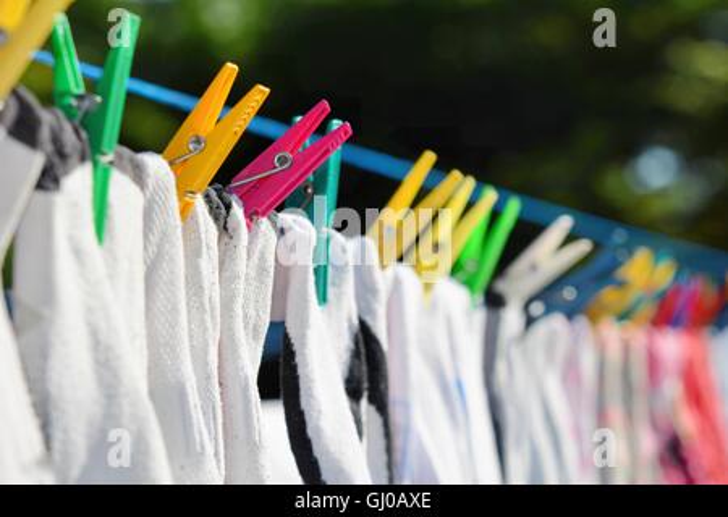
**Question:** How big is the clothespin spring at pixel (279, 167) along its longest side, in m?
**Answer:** 0.03

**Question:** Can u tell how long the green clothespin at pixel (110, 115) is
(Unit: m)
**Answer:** 0.08

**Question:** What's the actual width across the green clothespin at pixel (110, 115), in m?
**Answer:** 0.01

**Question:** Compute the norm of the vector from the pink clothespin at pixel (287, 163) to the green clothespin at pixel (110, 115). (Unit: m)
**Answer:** 0.12

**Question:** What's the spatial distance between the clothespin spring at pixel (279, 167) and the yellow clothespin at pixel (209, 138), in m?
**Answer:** 0.05

